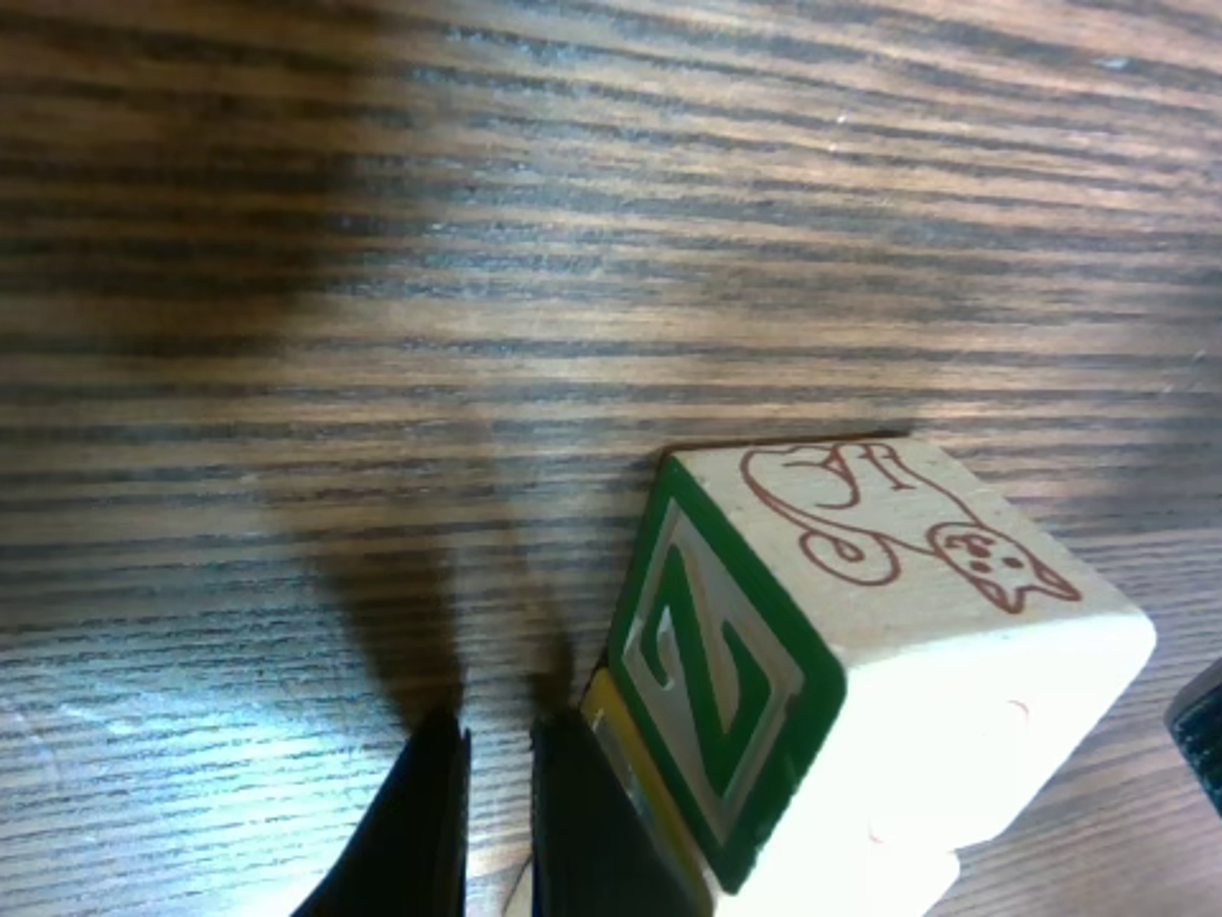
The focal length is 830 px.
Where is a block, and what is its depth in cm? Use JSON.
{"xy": [874, 653], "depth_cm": 5.8}
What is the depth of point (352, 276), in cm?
6.1
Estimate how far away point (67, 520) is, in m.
0.07
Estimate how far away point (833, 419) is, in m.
0.08
